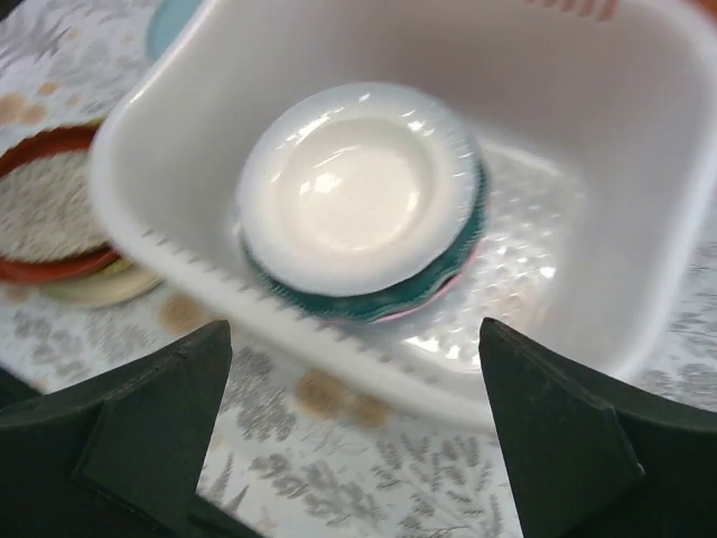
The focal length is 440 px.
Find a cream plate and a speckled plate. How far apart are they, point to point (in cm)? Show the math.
Cream plate: pixel (360, 185), depth ~ 35.8 cm
Speckled plate: pixel (415, 291), depth ~ 31.3 cm
Gap across the image ~ 9.3 cm
Depth gap = 35.8 - 31.3 = 4.5 cm
Total distance = sqrt(gap across the image**2 + depth gap**2) = sqrt(9.3**2 + 4.5**2) = 10.3 cm
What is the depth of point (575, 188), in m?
0.367
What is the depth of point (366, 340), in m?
0.352
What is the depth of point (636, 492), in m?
0.065
